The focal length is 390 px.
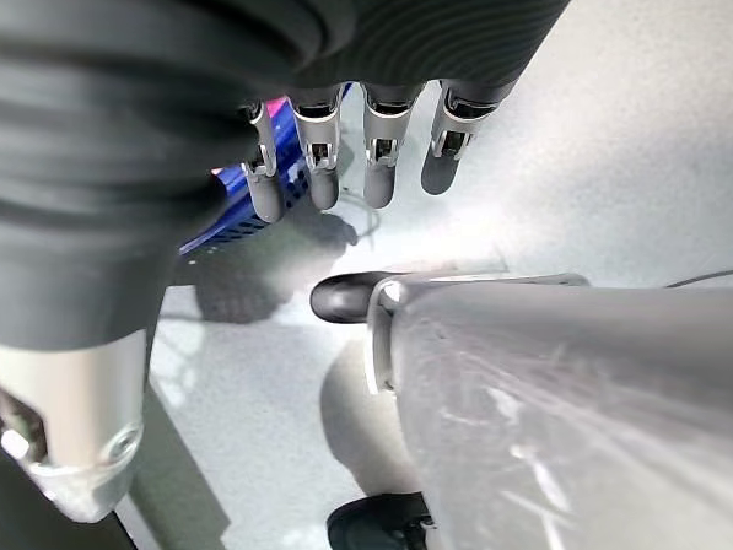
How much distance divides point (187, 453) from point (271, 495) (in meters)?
0.142

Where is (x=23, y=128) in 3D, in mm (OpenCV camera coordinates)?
(-32, -14, 35)

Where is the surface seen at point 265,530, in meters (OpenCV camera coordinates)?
(-0.152, 0.387, 0.562)

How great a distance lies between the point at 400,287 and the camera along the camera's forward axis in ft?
0.758

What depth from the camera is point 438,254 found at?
54.9 cm

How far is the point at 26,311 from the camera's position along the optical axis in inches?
1.64

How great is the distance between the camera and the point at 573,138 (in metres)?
0.544

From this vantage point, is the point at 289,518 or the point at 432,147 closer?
the point at 432,147

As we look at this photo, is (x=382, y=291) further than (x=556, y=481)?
Yes

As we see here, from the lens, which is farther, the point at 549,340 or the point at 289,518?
the point at 289,518

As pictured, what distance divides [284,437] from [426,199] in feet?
1.315

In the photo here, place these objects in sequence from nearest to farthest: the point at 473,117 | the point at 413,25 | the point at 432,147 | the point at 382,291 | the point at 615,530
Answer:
the point at 413,25 → the point at 615,530 → the point at 473,117 → the point at 432,147 → the point at 382,291

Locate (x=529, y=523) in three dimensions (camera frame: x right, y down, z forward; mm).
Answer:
(46, 71, 111)

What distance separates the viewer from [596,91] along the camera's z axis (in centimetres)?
54.3

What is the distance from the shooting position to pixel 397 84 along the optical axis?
88 millimetres

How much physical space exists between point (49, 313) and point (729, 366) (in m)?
0.126

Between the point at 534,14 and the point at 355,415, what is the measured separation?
0.546 metres

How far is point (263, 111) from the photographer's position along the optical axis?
0.108 meters

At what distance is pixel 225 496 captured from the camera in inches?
22.08

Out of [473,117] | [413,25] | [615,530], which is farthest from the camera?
[473,117]

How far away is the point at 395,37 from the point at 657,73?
0.642 meters

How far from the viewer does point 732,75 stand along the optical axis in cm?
54.2
